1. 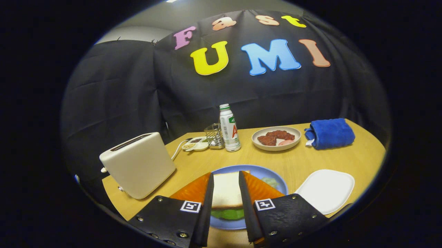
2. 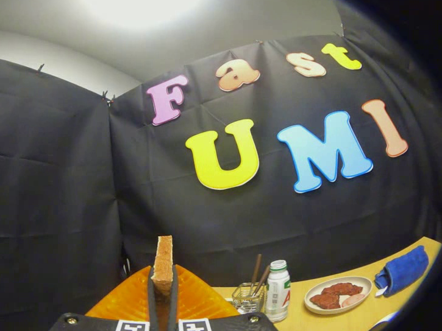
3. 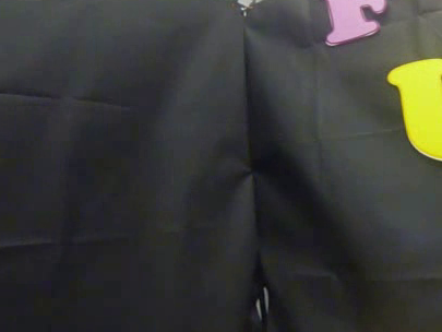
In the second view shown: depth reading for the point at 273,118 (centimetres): 87.7
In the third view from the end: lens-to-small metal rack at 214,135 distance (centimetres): 48.6
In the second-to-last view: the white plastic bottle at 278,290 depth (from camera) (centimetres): 33.9
